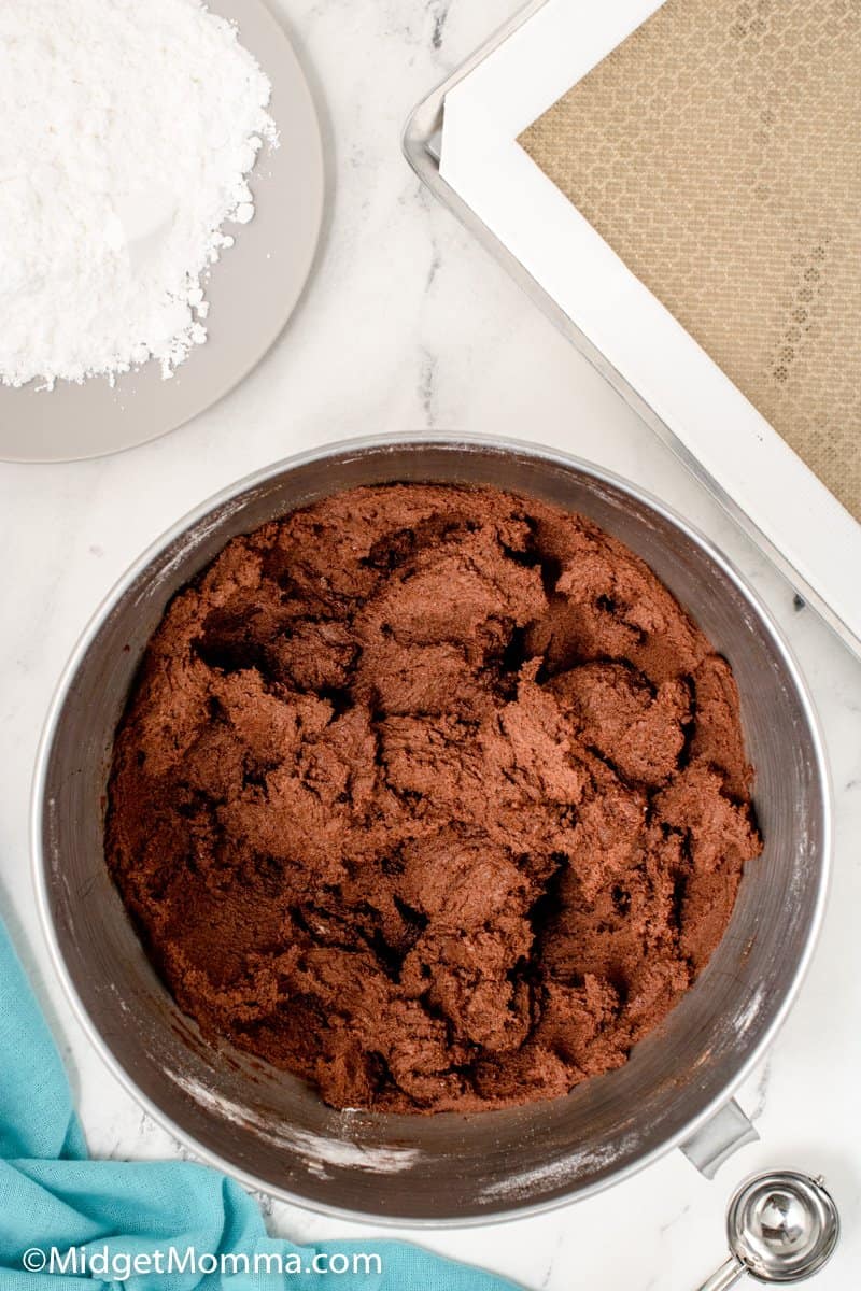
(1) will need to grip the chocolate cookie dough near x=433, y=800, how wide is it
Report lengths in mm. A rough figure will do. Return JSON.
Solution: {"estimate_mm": 188}
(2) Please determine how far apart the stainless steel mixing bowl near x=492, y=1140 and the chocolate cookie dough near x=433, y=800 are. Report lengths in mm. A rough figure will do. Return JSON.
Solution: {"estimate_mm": 103}
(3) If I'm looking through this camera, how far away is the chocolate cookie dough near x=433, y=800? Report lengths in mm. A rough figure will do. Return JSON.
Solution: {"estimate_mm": 477}
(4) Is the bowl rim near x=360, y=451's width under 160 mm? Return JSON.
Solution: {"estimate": false}
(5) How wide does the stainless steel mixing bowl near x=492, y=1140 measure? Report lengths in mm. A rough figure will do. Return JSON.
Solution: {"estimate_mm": 226}
